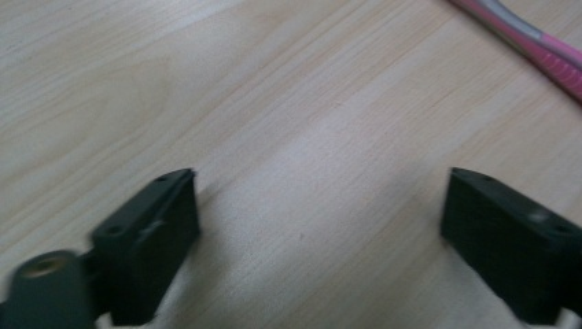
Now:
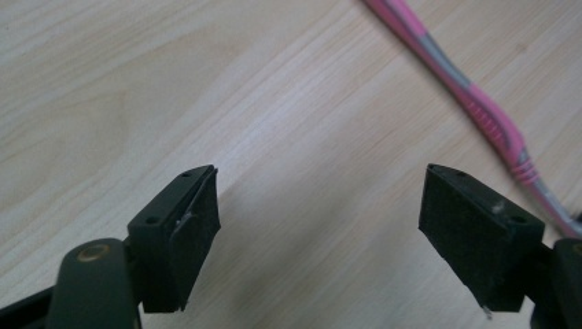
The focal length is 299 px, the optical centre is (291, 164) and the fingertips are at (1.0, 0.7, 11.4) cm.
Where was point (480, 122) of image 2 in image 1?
[559, 77]
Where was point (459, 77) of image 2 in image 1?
[527, 29]
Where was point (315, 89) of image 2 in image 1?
[363, 51]
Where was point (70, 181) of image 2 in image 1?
[109, 139]
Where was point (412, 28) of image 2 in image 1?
out of view
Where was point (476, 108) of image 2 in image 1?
[554, 60]
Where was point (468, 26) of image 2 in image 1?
out of view
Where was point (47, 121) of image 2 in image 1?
[94, 84]
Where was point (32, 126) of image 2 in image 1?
[79, 89]
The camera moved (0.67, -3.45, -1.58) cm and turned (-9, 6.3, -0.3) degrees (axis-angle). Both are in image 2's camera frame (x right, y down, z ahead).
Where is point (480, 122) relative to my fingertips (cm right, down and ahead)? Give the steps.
In image 1: (559, 77)
Lens distortion: small
Without the rotation = (559, 77) rotated by (9, -6.3, 0.3) degrees = (518, 35)
Shift in y = 35 − 122 = -87 px
Pixels from centre = 35 − 164 = -129 px
Depth = (focal length × move down − pixels from centre × move ahead) / shift = (299 × (-3.45) − (-129) × (-1.58)) / (-87) = (-1031.55 − 203.82) / (-87) = -1235.37 / (-87) = 14.2 cm
Right of the camera = (x − centre x) × depth / focal length = (480 − 291) × 14.2 / 299 = 9.0 cm
Down from the camera = (y − centre y) × depth / focal length = (122 − 164) × 14.2 / 299 = -2.0 cm
From the fingertips = (right, down, depth) − fingertips = (9.0, -2.0, 14.2) − (1.0, 0.7, 11.4) = (8.0, -2.7, 2.8) cm
If I closed now, would that point be between the fingertips? no
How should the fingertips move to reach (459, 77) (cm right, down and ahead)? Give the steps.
In image 1: (527, 29)
Lens distortion: small
Without the rotation = (527, 29) rotated by (9, -6.3, 0.3) degrees = (495, -17)
Shift in y = -17 − 77 = -94 px
Pixels from centre = -17 − 164 = -181 px
Depth = (focal length × move down − pixels from centre × move ahead) / shift = (299 × (-3.45) − (-181) × (-1.58)) / (-94) = (-1031.55 − 285.98) / (-94) = -1317.53 / (-94) = 14.0 cm
Right of the camera = (x − centre x) × depth / focal length = (459 − 291) × 14.0 / 299 = 7.9 cm
Down from the camera = (y − centre y) × depth / focal length = (77 − 164) × 14.0 / 299 = -4.1 cm
From the fingertips = (right, down, depth) − fingertips = (7.9, -4.1, 14.0) − (1.0, 0.7, 11.4) = (6.9, -4.8, 2.6) cm
If I closed now, would that point be between the fingertips? no
